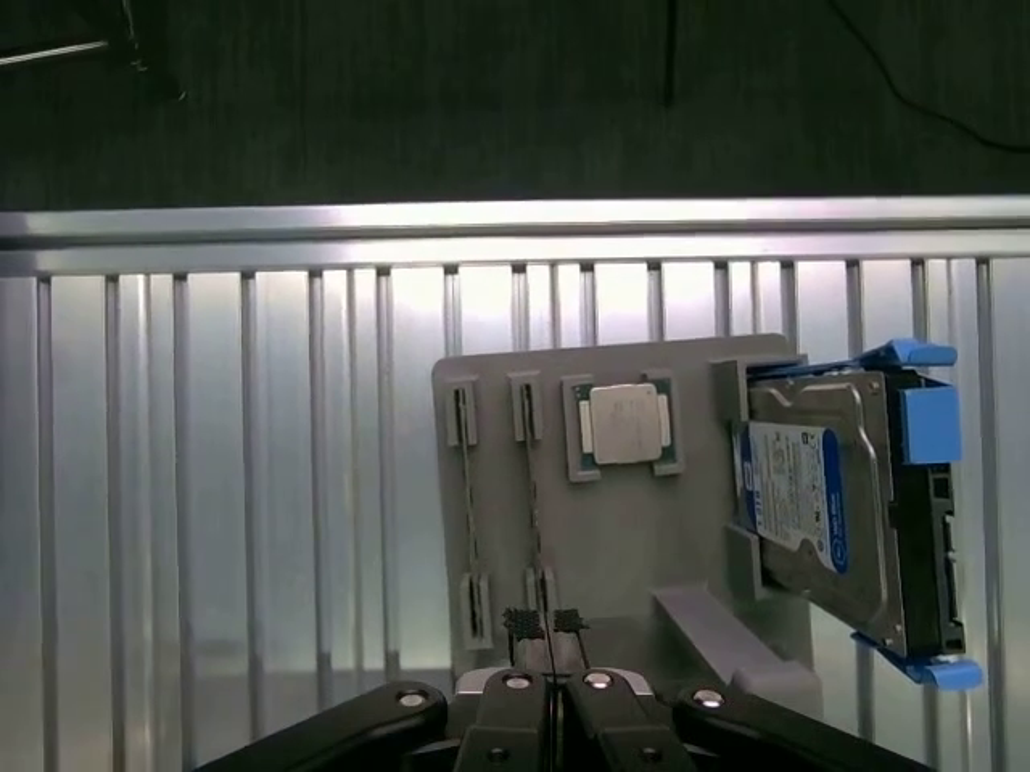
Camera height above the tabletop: 373 mm.
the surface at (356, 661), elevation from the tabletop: 0 mm.
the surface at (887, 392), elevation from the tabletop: 157 mm.
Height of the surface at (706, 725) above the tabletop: 276 mm.
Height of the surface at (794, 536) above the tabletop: 84 mm.
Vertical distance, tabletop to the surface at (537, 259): 0 mm.
